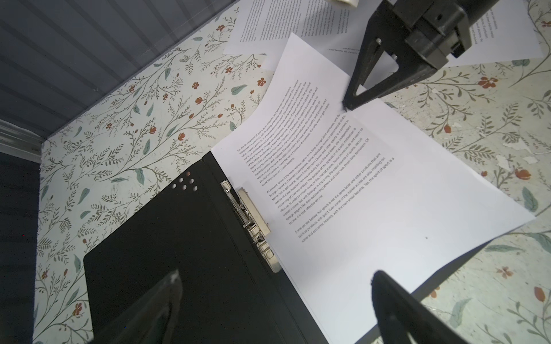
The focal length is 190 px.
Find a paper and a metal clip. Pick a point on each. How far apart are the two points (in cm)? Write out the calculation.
Paper: pixel (366, 202), depth ≈ 23.6 cm
Metal clip: pixel (247, 213), depth ≈ 26.5 cm
Difference across the image ≈ 15.0 cm
Depth difference = 26.5 - 23.6 = 2.9 cm
Total distance = √(difference across the image² + depth difference²) = √(15.0² + 2.9²) = 15.3 cm
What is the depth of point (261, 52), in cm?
37.0
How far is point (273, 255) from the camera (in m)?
0.242
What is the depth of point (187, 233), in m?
0.283
